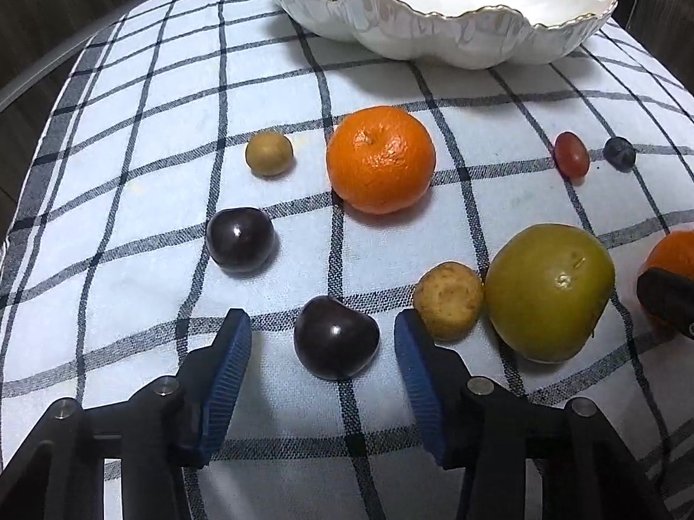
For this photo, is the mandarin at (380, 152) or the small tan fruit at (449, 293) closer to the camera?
small tan fruit
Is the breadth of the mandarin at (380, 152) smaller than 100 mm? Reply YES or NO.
YES
